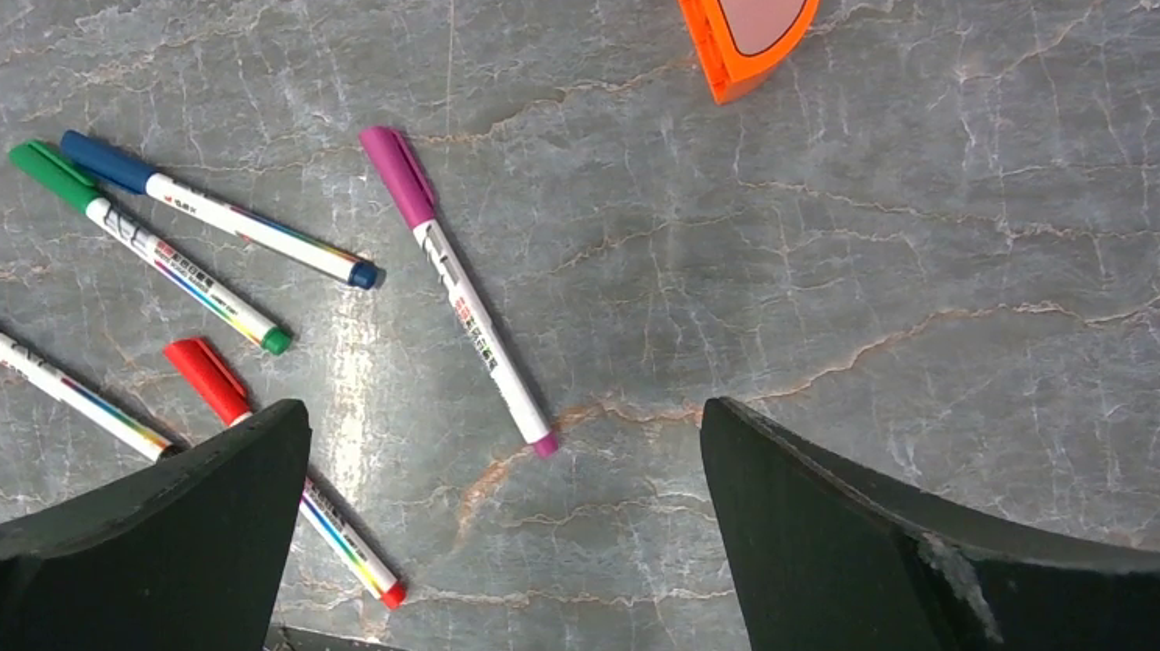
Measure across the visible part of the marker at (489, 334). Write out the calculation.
Physical span ≈ 14.0 cm
Endpoints: (374, 126), (554, 451)
Apparent span = √((554 - 374)² + (451 - 126)²) = 372 px
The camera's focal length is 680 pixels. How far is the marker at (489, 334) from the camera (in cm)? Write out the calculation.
Depth = focal length × physical span / apparent span = 680 × 14.0 / 372 = 25.6 cm
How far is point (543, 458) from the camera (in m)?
0.259
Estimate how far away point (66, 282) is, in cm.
28.8
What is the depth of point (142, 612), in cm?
8.2
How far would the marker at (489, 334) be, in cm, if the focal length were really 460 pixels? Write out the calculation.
Depth = focal length × physical span / apparent span = 460 × 14.0 / 372 = 17.3 cm
